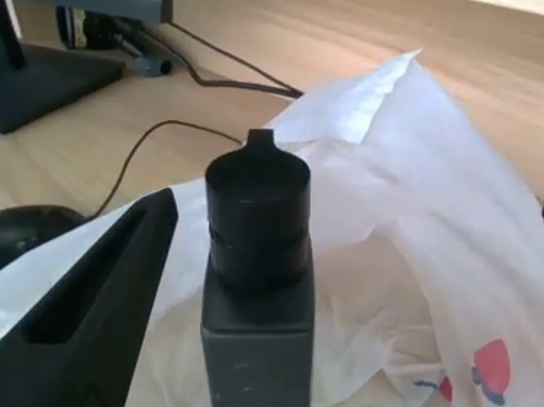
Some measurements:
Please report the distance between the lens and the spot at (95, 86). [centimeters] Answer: ~60.5 cm
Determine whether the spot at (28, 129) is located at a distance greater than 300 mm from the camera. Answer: Yes
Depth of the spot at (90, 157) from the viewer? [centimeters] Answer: ~48.6 cm
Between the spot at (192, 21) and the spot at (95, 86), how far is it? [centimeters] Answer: ~14.2 cm
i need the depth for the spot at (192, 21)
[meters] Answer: ~0.588 m
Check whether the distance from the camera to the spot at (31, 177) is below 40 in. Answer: Yes
